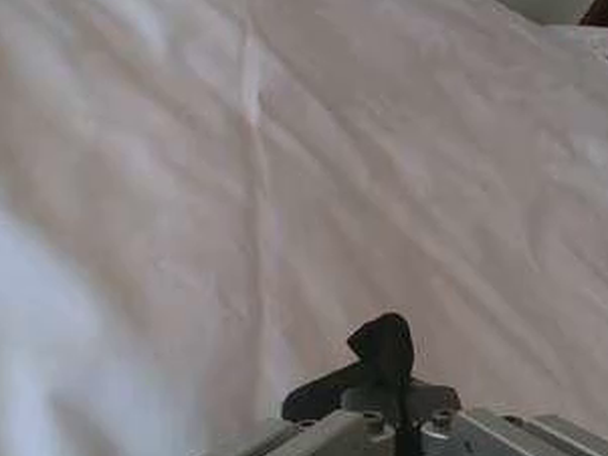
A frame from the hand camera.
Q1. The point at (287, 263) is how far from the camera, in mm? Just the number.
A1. 356

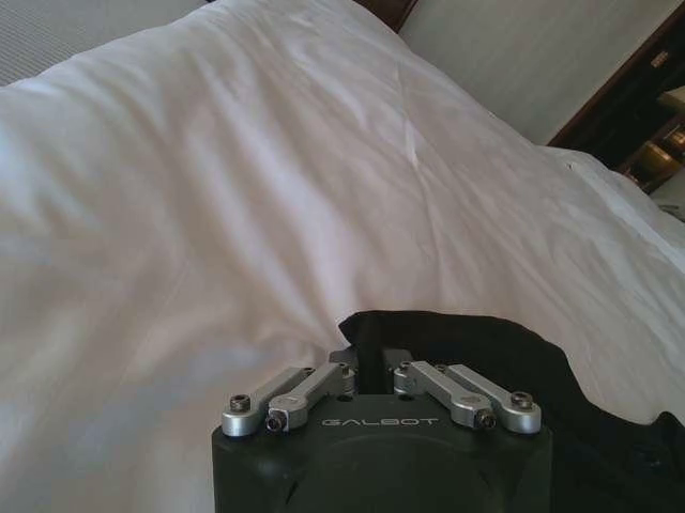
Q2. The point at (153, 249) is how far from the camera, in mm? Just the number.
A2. 193

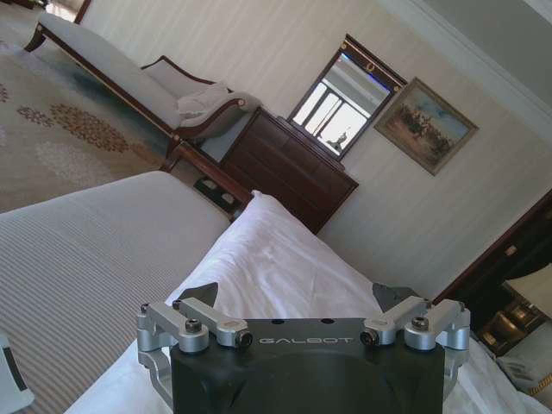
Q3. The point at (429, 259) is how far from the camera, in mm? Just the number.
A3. 3690

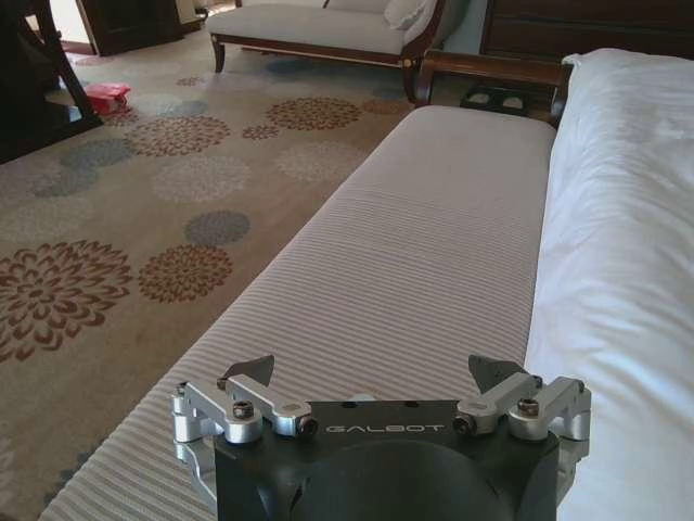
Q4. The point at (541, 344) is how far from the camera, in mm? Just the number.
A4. 529

